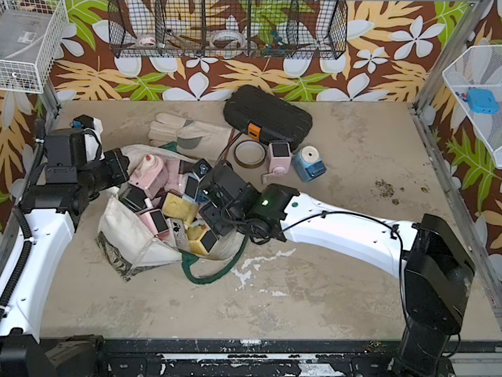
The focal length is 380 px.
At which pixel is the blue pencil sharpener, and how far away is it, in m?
(309, 165), 1.007 m
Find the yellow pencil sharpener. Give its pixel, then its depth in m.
(173, 205), 0.876 m
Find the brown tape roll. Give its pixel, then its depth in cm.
(249, 153), 109.2 cm
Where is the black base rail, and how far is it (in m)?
(260, 368), 0.775 m
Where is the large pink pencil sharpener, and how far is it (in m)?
(148, 174), 0.845 m
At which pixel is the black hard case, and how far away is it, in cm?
(287, 125), 109.5 cm
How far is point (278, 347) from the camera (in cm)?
81.4
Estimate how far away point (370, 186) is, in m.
1.042
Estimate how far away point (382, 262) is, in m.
0.498
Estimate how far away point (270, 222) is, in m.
0.578
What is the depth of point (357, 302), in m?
0.859
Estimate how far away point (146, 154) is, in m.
0.859
